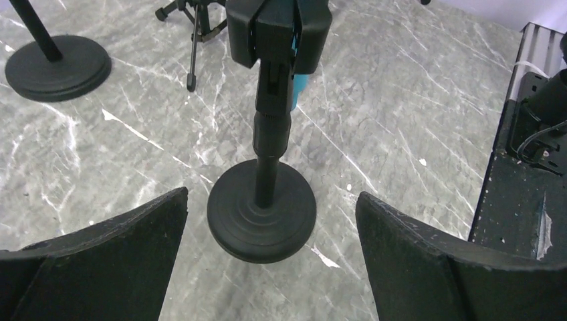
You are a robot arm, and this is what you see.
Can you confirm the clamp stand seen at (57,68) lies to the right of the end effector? no
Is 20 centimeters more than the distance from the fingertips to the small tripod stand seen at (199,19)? no
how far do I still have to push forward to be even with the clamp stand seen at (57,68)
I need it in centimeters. About 22.8 centimeters along the axis.
